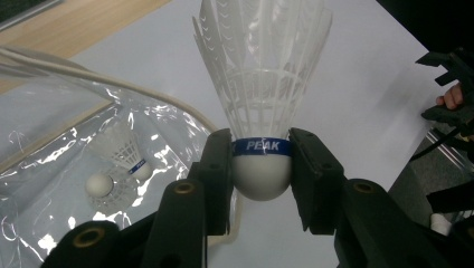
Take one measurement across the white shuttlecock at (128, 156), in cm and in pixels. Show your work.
True span ≈ 8.7 cm
Endpoints: (103, 131), (148, 176)
Apparent span = √((148 − 103)² + (176 − 131)²) = 64 px
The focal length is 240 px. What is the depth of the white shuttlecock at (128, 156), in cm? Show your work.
Depth = focal length × true span ÷ apparent span = 240 × 8.7 ÷ 64 = 32.6 cm
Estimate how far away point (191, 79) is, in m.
0.388
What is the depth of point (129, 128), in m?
0.338
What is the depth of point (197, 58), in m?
0.399
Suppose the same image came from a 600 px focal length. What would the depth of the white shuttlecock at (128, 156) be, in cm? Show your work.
Depth = focal length × true span ÷ apparent span = 600 × 8.7 ÷ 64 = 81.6 cm
